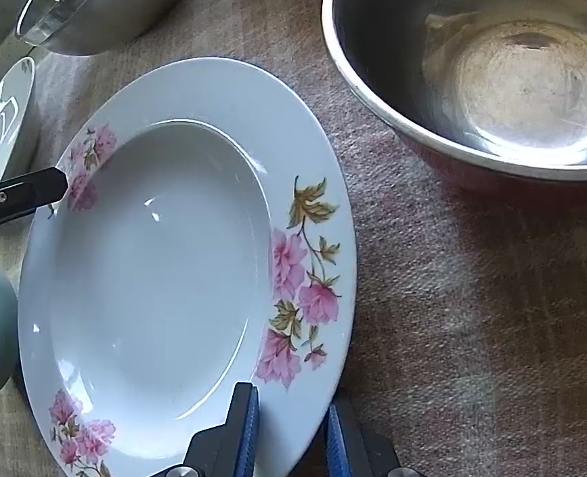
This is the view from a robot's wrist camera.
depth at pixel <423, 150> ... 0.089 m
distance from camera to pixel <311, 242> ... 0.124 m
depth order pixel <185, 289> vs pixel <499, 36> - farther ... Pixel <185, 289>
